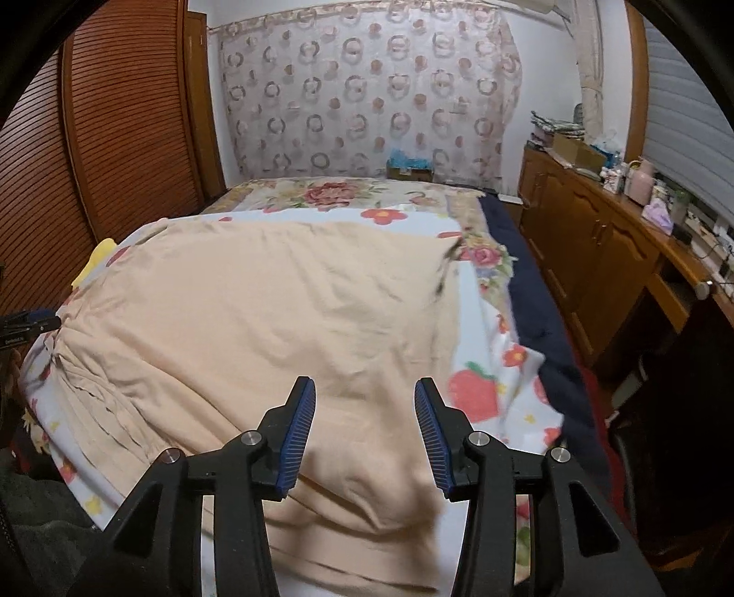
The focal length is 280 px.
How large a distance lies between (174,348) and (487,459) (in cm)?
37.9

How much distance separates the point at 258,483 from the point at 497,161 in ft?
7.21

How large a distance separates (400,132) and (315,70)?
769mm

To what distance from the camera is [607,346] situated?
0.87 m

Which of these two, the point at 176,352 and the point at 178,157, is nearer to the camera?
the point at 176,352

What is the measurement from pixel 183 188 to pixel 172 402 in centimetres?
131.5

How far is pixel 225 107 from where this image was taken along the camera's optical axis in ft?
5.31

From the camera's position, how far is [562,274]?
126.5cm

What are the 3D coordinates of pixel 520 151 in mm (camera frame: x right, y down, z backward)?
(1090, -1151, -1613)

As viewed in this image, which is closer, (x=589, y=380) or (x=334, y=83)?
(x=589, y=380)

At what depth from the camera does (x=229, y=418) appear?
9.70 inches

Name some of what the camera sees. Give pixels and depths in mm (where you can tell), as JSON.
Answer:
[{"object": "bed", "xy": [528, 285]}, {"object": "wooden cabinet", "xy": [597, 257], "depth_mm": 951}, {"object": "patterned curtain", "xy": [367, 92], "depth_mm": 1536}]

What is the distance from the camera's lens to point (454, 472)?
2.72 inches

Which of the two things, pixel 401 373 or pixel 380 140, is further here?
pixel 380 140

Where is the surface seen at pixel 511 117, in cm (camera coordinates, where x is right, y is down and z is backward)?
(98.0, -133.4, -146.1)

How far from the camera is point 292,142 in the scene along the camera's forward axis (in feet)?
6.01

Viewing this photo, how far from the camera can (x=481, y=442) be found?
7.4 centimetres

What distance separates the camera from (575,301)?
114.0 cm
